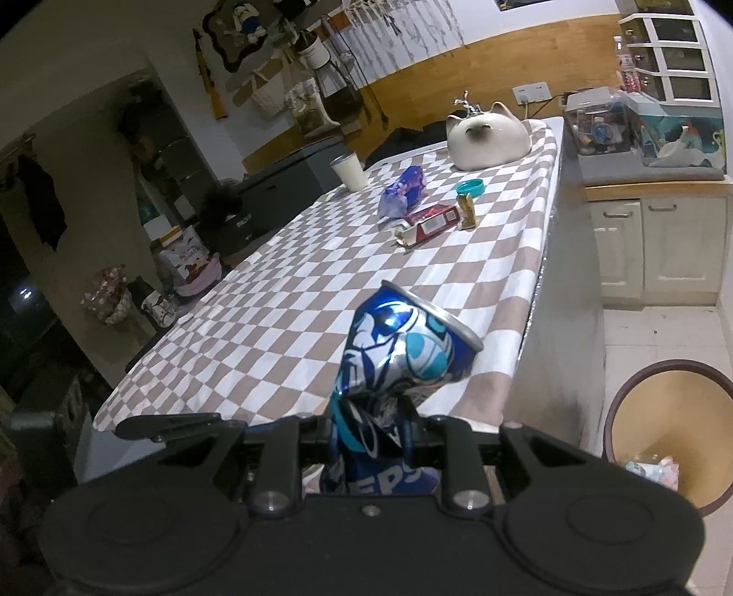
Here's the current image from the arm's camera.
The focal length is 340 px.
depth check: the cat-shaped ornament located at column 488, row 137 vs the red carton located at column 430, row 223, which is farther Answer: The cat-shaped ornament is the farther one.
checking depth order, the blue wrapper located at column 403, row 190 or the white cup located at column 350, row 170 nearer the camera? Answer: It looks like the blue wrapper is nearer.
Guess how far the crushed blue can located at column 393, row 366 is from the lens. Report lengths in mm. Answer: I'd estimate 113 mm.
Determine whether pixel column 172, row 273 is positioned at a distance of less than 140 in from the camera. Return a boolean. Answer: true
